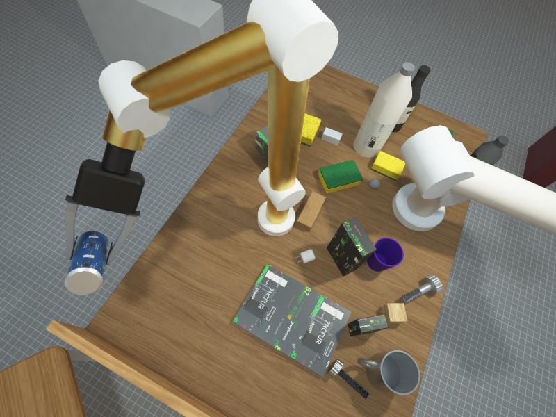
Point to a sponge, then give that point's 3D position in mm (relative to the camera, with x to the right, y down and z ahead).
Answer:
(340, 176), at (182, -95, 969)

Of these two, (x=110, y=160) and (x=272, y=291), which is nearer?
(x=110, y=160)

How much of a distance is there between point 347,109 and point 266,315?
0.733 meters

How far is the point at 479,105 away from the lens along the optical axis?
2.201 m

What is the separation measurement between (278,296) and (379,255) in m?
0.301

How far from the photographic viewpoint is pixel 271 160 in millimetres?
626

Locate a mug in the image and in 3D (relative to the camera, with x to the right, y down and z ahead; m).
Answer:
[393,372], at (0.270, 0.381, 0.771)

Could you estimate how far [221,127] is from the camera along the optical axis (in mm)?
1945

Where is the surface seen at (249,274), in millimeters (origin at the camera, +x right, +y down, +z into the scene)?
(-72, 170, 850)

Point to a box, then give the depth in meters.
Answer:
(368, 325), 0.734 meters

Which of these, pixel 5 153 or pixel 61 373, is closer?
pixel 61 373

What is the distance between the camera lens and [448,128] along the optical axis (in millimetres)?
1130

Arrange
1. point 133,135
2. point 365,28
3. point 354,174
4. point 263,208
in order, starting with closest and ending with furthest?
point 133,135 → point 263,208 → point 354,174 → point 365,28

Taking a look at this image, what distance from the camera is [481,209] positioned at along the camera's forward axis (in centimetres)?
183.8

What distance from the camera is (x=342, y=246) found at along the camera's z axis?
798mm

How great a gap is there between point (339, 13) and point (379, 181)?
2093mm

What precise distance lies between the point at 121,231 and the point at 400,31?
263.1 cm

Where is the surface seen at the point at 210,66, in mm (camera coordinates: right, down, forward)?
(-86, -179, 418)

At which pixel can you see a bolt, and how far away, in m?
[427, 286], 0.839 m

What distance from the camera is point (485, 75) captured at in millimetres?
2339

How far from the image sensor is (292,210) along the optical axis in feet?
2.959
